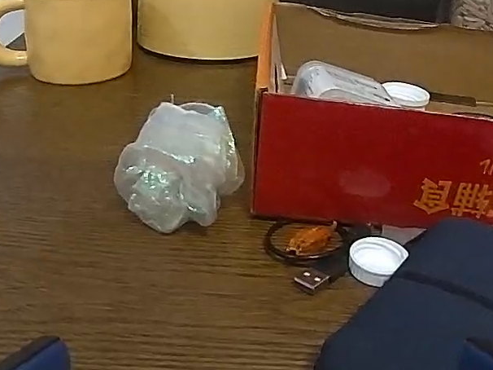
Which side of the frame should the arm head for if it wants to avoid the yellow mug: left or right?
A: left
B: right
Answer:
B: right
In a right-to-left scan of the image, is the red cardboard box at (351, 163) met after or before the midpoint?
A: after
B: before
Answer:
B: before
